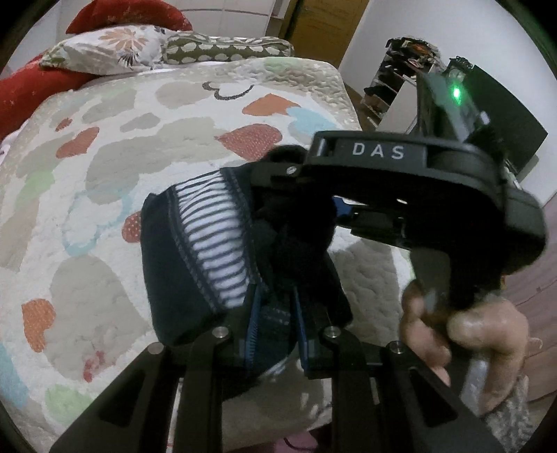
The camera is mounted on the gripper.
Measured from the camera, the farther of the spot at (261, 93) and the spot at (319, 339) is the spot at (261, 93).
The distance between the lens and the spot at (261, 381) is 137 millimetres.
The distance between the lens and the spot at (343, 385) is 50 millimetres.
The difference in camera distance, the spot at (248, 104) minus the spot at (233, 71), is -78 millimetres.
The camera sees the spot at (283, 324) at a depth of 114 millimetres.
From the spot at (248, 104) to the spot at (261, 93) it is 62 millimetres.
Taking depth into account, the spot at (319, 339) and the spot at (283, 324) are 44 millimetres apart.
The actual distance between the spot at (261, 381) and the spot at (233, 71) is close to 597 millimetres.
